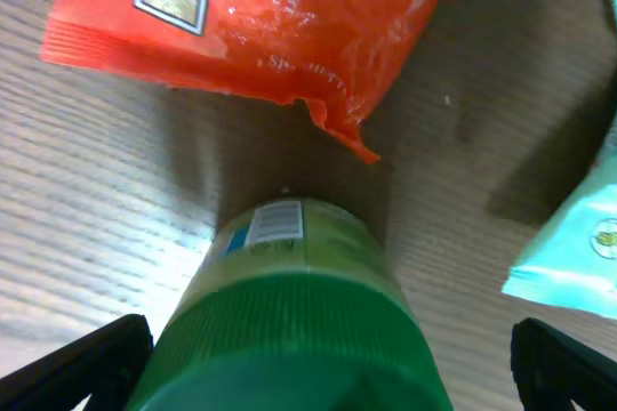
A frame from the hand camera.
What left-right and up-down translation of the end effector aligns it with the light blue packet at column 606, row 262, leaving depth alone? Right by 9.0 cm, then up by 0.4 cm.
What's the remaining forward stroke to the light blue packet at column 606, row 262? 2.8 cm.
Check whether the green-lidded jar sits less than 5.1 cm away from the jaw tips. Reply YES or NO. YES.
